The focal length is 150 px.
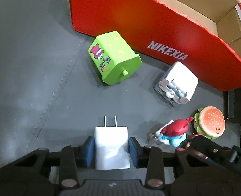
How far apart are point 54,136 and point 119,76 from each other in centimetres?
11.1

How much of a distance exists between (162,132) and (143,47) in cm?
12.3

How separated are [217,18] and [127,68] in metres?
0.322

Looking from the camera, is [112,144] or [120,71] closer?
[112,144]

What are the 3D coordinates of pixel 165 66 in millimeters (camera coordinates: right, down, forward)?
(74, -52, 232)

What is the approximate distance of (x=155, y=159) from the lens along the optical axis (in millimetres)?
83

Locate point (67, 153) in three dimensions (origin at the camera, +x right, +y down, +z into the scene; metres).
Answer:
(-0.034, 0.036, 0.087)

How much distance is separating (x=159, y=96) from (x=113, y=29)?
11.7 cm

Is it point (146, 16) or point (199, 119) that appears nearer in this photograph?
point (146, 16)

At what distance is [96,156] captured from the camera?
14.2 centimetres

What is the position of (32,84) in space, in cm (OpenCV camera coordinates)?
(-11.5, -1.9, 16.9)

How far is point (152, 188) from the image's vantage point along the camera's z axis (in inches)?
2.23

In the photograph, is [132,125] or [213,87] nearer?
[132,125]

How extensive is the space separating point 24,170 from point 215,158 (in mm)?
163

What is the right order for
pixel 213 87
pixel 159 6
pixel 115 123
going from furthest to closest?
pixel 213 87
pixel 115 123
pixel 159 6

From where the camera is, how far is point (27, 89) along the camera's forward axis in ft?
0.543

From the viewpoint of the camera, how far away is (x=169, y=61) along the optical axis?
8.70 inches

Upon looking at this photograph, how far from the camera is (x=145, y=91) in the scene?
0.211 meters

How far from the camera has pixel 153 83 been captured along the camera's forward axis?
0.714 feet

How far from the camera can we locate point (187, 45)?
17.0cm

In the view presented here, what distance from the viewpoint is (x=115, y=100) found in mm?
196

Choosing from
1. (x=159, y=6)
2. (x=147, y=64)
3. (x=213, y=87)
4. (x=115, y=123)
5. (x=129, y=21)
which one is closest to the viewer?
(x=159, y=6)

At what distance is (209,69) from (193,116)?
0.080 m
